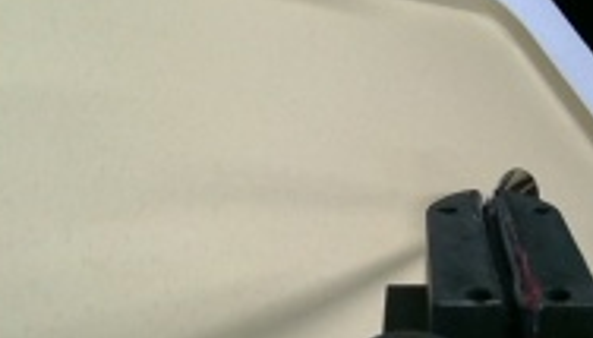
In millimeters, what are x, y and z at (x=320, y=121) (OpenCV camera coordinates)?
(8, -15, 221)

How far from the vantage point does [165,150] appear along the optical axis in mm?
171

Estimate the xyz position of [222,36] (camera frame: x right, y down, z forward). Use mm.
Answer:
(-21, -40, 216)

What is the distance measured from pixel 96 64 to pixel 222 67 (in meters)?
0.04

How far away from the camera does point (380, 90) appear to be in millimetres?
259

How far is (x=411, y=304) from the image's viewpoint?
0.302 feet

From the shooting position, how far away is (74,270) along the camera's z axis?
136mm

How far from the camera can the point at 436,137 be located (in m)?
0.27

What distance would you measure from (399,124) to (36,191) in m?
0.14

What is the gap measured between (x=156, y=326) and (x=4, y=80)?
0.06 meters

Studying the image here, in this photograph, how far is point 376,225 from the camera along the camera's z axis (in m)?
0.20

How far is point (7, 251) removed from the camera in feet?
0.43

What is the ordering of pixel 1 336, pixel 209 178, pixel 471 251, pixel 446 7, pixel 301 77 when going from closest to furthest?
pixel 471 251
pixel 1 336
pixel 209 178
pixel 301 77
pixel 446 7

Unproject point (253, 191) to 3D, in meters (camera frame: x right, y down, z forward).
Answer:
(-0.010, 0.006, 0.181)

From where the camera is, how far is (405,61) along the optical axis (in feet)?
0.95

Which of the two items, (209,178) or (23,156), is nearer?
(23,156)

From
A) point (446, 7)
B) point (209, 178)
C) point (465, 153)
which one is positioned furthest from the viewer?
point (446, 7)

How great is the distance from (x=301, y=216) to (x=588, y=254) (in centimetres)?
16.9

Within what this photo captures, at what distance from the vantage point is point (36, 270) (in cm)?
13.2

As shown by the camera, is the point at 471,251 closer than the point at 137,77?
Yes

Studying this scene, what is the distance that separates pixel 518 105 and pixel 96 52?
0.771 ft

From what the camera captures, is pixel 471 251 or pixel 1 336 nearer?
pixel 471 251

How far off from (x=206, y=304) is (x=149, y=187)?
30mm
